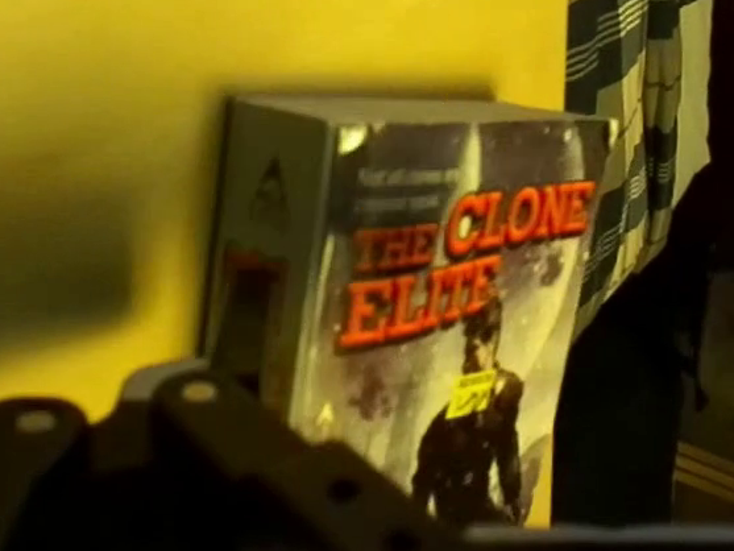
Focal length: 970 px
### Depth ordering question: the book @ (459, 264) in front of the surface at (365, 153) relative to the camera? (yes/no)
no

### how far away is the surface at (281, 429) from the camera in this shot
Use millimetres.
109 millimetres

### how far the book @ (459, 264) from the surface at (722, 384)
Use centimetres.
5.6 centimetres

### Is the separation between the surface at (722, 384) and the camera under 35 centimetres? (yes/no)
yes

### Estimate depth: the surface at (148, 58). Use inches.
6.1 inches

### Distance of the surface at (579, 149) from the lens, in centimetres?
22.4 centimetres

